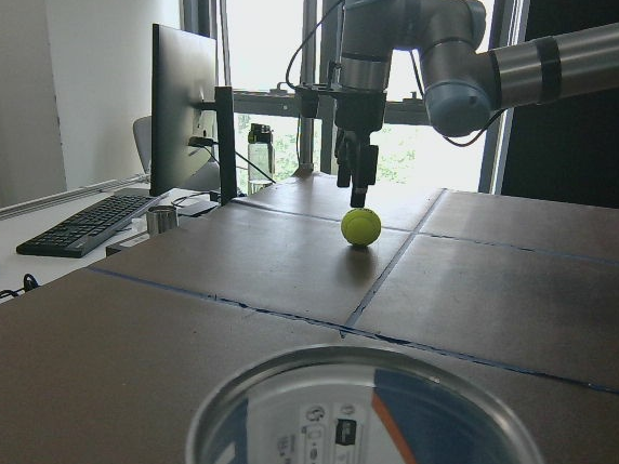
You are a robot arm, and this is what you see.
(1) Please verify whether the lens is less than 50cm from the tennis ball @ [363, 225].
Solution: no
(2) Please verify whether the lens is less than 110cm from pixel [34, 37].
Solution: no
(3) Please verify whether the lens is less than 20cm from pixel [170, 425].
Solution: no
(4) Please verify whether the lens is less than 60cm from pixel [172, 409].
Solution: yes
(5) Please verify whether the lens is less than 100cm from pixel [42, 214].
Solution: no
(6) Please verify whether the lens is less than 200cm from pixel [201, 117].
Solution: yes
